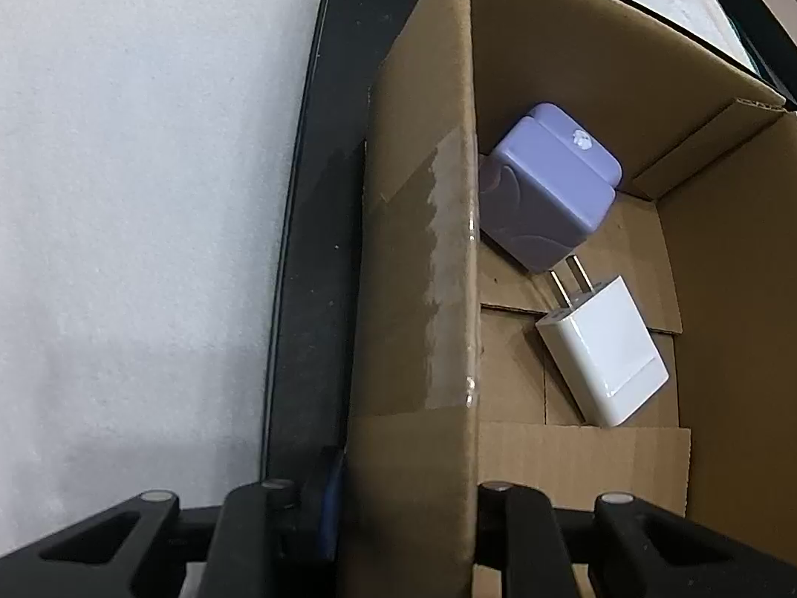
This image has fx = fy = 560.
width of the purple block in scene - 4.3 cm
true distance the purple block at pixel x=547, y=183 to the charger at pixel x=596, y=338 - 5.8 cm
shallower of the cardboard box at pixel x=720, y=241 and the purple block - The purple block
